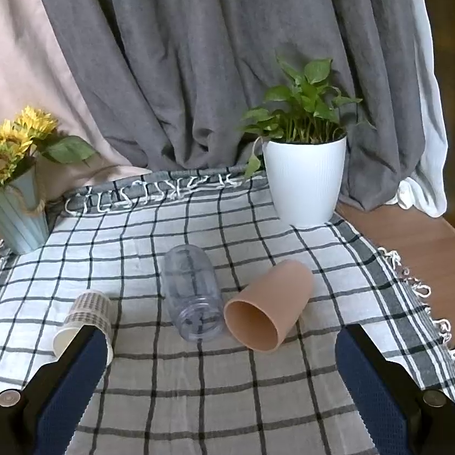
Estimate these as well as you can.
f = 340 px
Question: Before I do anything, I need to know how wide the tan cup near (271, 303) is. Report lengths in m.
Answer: About 0.069 meters

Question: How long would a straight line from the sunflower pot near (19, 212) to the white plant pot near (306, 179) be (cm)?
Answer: About 52.0 centimeters

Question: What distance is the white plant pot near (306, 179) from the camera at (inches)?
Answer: About 19.9 inches

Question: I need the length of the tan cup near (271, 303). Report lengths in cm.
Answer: About 12.1 centimeters

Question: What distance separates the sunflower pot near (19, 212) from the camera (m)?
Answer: About 0.559 meters

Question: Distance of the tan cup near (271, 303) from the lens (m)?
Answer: About 0.345 meters

